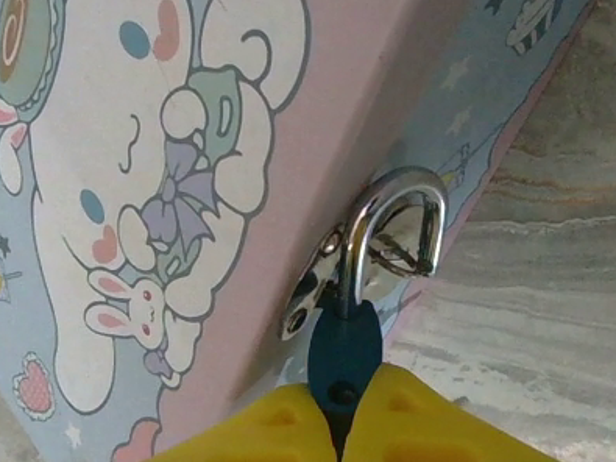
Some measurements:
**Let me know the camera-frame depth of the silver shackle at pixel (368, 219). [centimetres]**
9.2 centimeters from the camera.

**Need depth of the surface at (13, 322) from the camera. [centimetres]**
Depth: 15.0 centimeters.

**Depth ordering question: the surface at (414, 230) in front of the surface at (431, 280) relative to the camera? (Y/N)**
Y

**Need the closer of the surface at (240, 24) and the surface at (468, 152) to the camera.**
That's the surface at (240, 24).

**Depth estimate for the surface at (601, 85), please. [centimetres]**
I'd say 12.3 centimeters.

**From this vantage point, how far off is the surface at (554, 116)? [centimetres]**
Maybe 13.1 centimeters.

